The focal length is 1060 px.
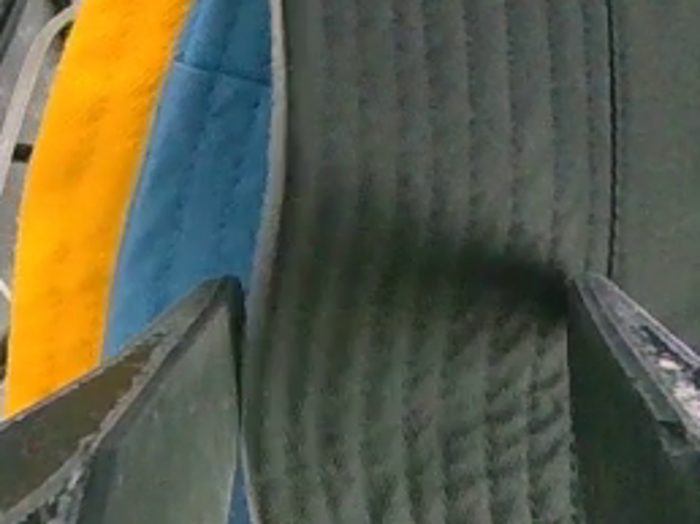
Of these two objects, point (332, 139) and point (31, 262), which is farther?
point (31, 262)

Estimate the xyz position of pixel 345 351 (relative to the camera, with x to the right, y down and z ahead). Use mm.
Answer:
(0, 11, 135)

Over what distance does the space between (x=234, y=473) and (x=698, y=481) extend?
2.74 inches

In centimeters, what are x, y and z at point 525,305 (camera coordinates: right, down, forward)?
(2.4, 0.6, 14.3)

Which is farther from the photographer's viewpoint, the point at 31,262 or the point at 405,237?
the point at 31,262

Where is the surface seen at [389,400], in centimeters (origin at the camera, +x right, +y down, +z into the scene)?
(0.5, 1.8, 14.0)

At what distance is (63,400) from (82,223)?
5.4cm

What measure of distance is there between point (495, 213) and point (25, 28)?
0.223 meters

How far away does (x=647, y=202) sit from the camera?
0.486 feet

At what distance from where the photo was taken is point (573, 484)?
16.1 cm

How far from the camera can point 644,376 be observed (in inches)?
4.04

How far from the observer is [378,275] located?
0.435ft

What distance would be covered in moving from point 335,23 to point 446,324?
4.1 centimetres

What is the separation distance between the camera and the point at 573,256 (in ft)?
0.474

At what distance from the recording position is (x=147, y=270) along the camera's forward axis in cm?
15.2

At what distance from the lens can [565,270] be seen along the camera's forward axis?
5.67 inches

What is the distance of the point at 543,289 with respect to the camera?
143 mm

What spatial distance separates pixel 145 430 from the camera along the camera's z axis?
0.095m

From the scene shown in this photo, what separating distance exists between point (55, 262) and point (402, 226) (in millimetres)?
53
